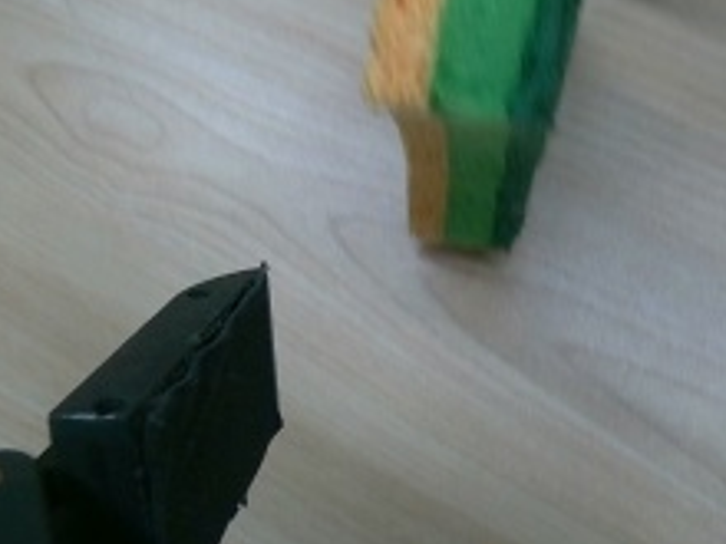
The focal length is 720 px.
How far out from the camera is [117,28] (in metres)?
0.215

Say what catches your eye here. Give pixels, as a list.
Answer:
- sponge (493, 51)

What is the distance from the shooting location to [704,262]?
0.566ft

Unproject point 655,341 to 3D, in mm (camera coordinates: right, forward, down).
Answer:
(73, 171, 17)

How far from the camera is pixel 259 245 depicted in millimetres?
195

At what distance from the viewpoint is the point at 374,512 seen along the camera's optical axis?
17.7 cm

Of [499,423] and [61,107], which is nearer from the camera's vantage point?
[499,423]

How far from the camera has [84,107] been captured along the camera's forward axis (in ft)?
0.695

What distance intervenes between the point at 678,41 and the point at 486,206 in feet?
0.268

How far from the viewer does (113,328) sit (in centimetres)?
19.8

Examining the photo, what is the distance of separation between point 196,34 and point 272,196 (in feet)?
0.176

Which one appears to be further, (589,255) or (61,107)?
(61,107)

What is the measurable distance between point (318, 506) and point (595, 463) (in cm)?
6.8

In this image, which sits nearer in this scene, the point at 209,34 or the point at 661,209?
the point at 661,209

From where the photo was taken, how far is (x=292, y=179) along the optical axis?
0.197 metres

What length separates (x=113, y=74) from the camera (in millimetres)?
212

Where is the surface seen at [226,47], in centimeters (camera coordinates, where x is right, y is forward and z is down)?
(-3.7, 20.8, -6.3)
